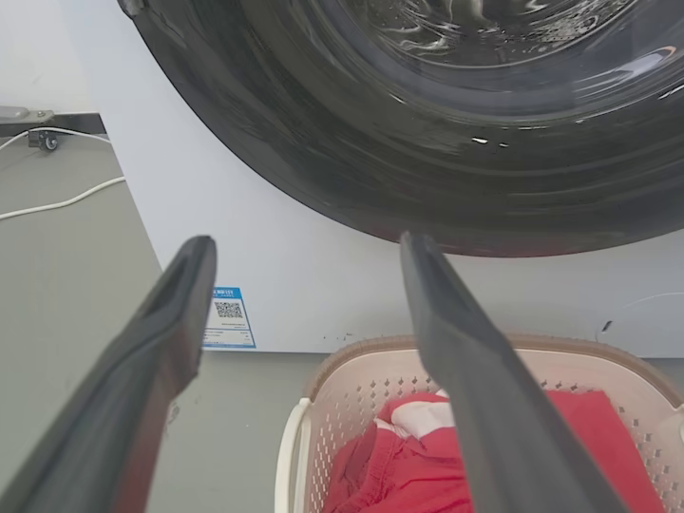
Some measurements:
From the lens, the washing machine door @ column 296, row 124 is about 30 cm away.
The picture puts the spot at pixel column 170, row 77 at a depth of 28 cm.
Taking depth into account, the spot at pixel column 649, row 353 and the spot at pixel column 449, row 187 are 37 cm apart.
